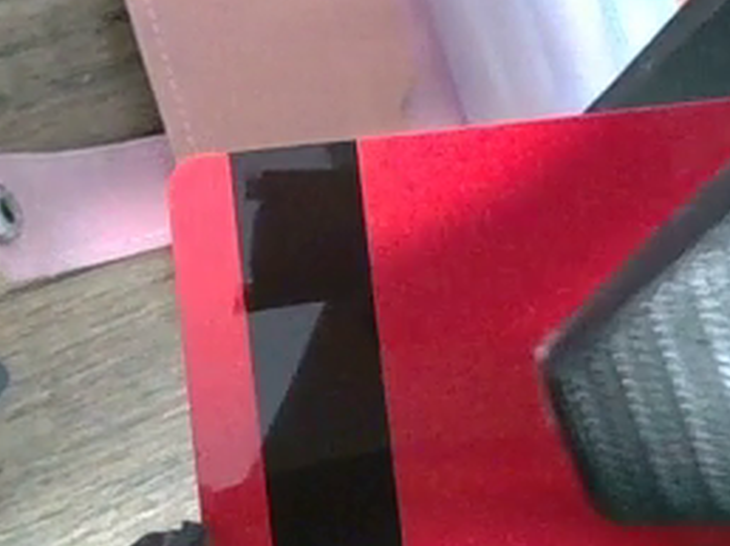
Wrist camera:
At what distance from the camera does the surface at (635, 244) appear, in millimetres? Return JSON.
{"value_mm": 93}

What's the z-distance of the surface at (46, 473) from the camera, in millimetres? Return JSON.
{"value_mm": 209}

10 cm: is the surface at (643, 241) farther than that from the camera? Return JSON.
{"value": false}

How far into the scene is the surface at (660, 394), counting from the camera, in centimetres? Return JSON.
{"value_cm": 8.0}

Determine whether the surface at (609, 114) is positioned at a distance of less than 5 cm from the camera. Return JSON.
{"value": false}

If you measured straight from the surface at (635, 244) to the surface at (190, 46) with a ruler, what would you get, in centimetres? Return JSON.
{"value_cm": 15.2}

